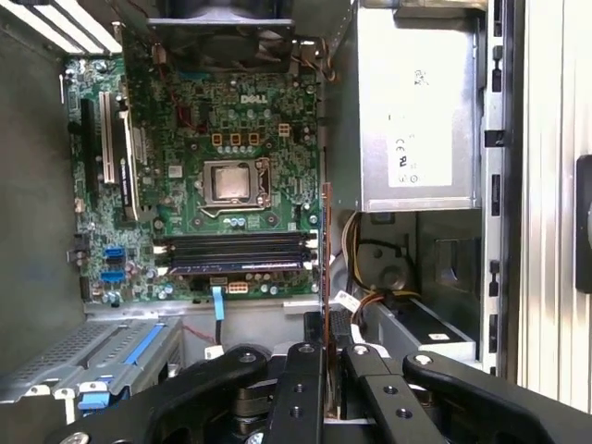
Of the spot at pixel <99, 129> and the spot at pixel <508, 358>, nearest the camera position is the spot at pixel <508, 358>.
Relative to the camera, the spot at pixel <15, 328> sits at a depth of 27.1cm.
Taking depth into account, the spot at pixel <5, 167> and the spot at pixel <508, 358> are 38.4cm apart.
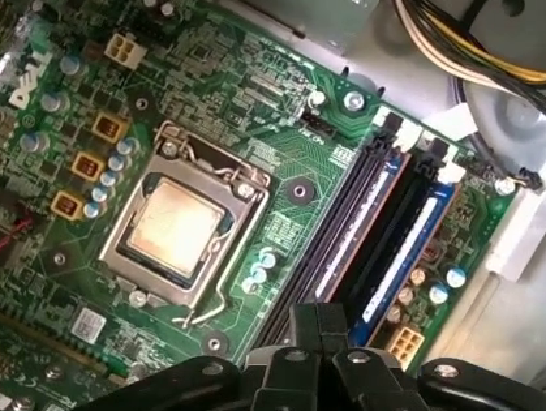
Relative to the camera, the square silver processor at <172, 231> sits at a depth of 21.3cm.
Taking depth into account, the square silver processor at <172, 231> and the spot at pixel <138, 127> are 4.6cm apart.
